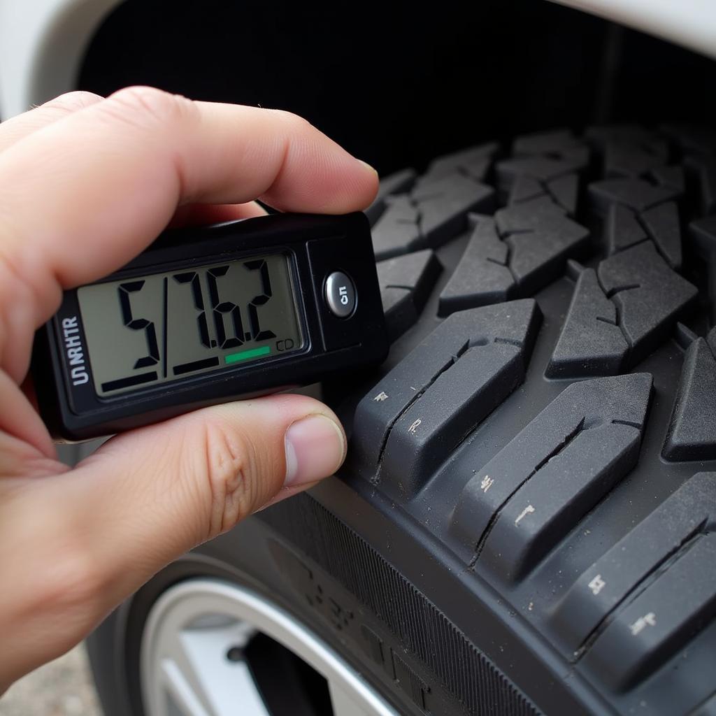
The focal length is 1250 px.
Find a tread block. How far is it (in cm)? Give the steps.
Pixel: (553, 473)
Edge pixels: (477, 563), (647, 375)
Size in the image = sqrt((647 - 477)^2 + (563 - 375)^2) = 253 px
Real size: about 4.7 cm
Distance from the camera = focal length * real size / size in the image = 1250 * 4.7 / 253 = 23.2 cm
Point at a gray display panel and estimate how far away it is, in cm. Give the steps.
Pixel: (189, 322)
Edge pixels: (88, 344), (294, 298)
Size in the image = sqrt((294 - 88)^2 + (344 - 298)^2) = 211 px
Real size: about 4.2 cm
Distance from the camera = focal length * real size / size in the image = 1250 * 4.2 / 211 = 24.9 cm
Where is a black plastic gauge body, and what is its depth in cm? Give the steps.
Pixel: (210, 322)
Edge pixels: (35, 382), (373, 268)
Size in the image = sqrt((373 - 35)^2 + (382 - 268)^2) = 357 px
Real size: about 7.2 cm
Distance from the camera = focal length * real size / size in the image = 1250 * 7.2 / 357 = 25.2 cm
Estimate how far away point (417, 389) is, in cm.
25.2
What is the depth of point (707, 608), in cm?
21.2
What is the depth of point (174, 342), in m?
0.25
